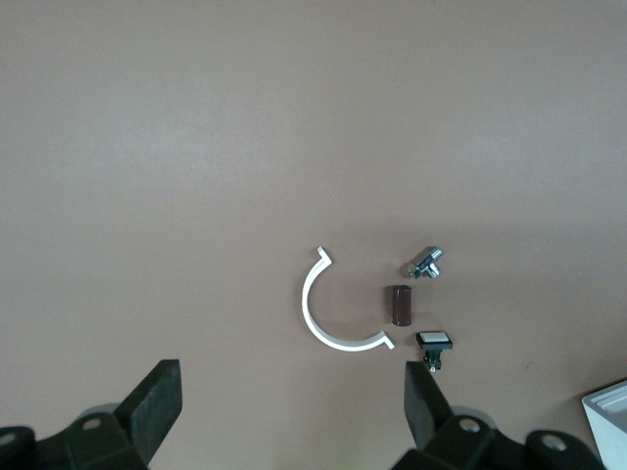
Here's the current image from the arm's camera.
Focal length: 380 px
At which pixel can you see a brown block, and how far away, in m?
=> x=401, y=305, 0.597 meters
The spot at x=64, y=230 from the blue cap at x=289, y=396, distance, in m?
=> Can't see any blue cap.
